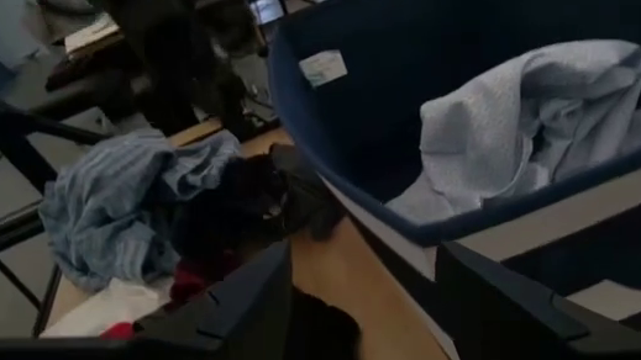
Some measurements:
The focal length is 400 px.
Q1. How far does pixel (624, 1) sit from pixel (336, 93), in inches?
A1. That's roughly 12 in.

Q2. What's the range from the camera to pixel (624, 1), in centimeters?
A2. That's 33 cm.

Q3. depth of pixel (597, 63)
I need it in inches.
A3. Somewhere near 11 in.

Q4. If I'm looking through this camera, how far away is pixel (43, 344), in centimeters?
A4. Around 4 cm.

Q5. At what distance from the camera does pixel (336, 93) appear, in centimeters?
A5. That's 51 cm.

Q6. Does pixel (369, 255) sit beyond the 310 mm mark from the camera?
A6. yes

